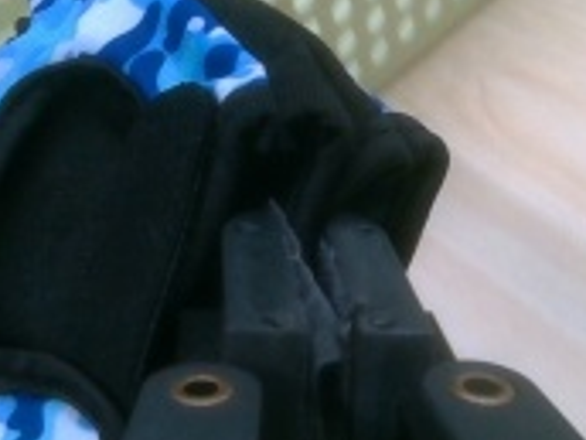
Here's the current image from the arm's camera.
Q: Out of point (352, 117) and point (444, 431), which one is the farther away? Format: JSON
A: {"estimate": "point (352, 117)"}
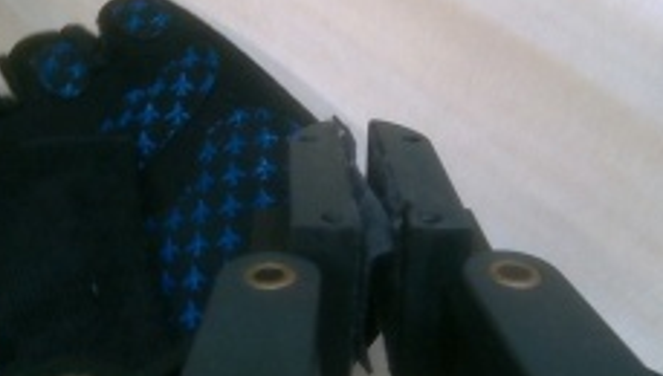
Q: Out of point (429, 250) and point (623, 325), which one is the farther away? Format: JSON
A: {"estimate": "point (623, 325)"}
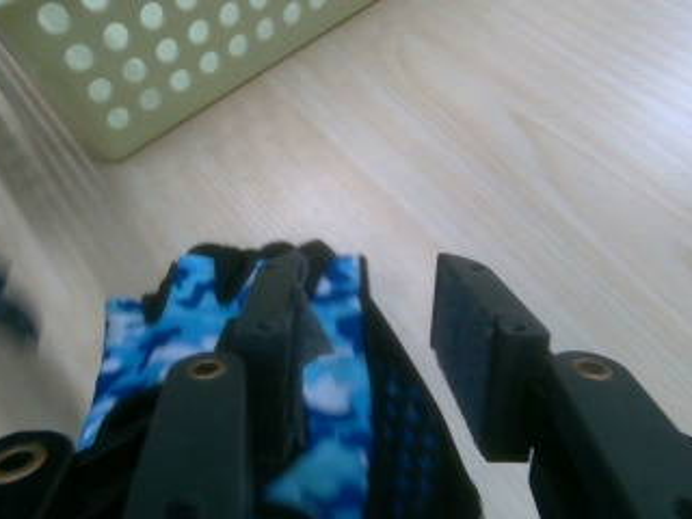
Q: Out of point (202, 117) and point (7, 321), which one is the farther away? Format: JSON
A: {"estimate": "point (202, 117)"}
